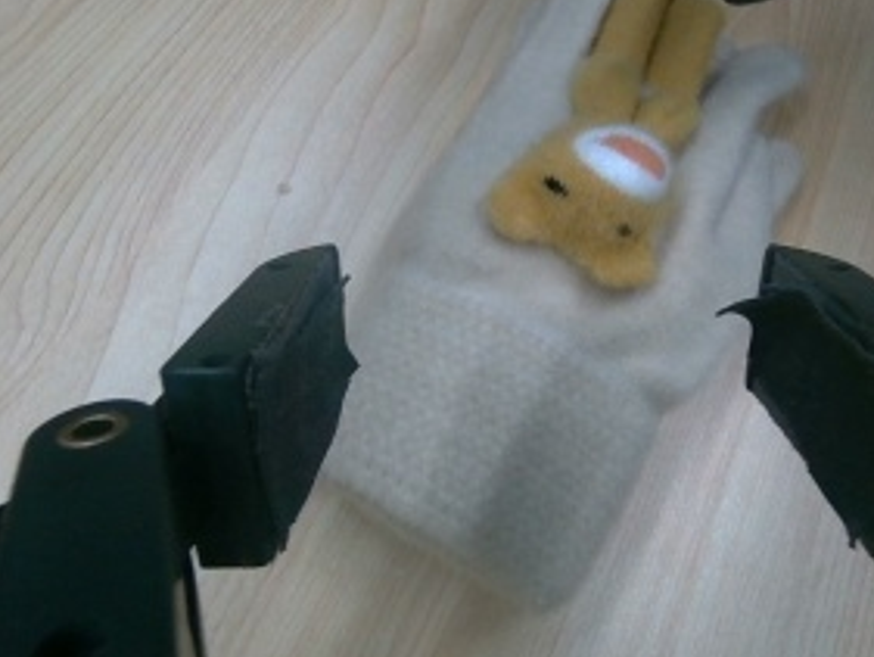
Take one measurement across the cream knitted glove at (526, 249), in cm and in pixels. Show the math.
Physical size ≈ 8.6 cm
Edge pixels: (422, 187), (715, 364)
Size in the image = √((715 − 422)² + (364 − 187)²) = 342 px
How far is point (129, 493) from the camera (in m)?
0.061
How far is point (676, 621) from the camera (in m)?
0.168
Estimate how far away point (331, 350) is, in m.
0.095
